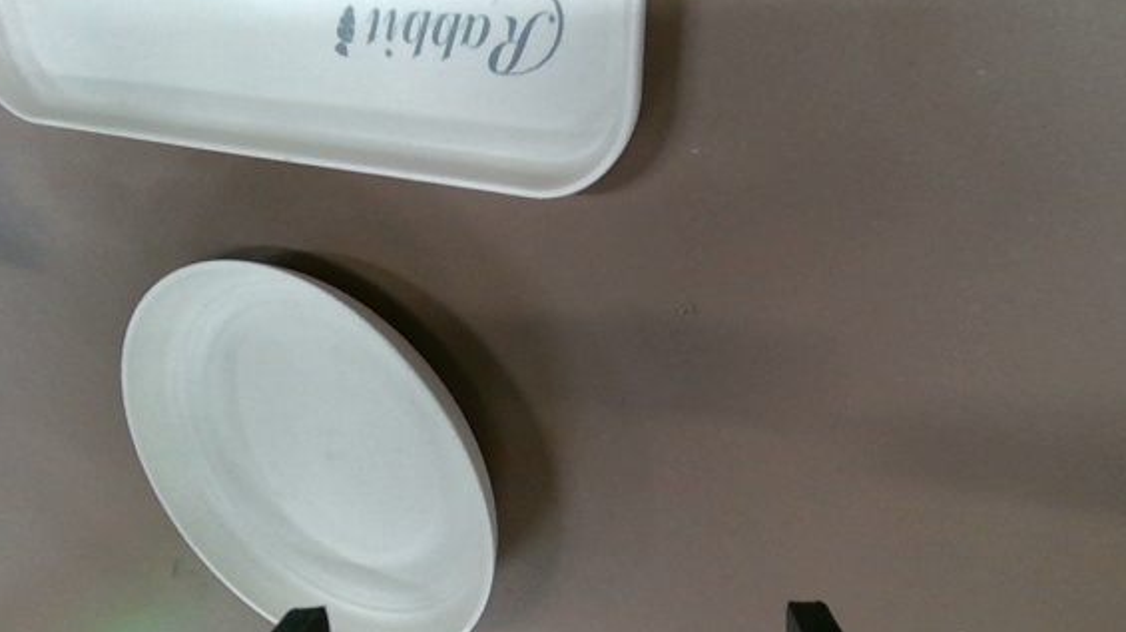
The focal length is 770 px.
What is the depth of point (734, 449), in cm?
26.9
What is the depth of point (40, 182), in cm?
36.5
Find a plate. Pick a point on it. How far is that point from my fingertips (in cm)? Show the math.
Where the fingertips would meet: at (560, 616), depth ≈ 16.4 cm
Plate: at (307, 451), depth ≈ 36.3 cm
Ahead = object depth - fingertip depth = 36.3 - 16.4 = 19.9 cm
Right of the fingertips ≈ -13.2 cm
Down from the fingertips ≈ -0.5 cm
Total distance = √(ahead² + right² + down²) = √(19.9² + (-13.2)² + (-0.5)²) = 23.9 cm
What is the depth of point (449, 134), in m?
0.260
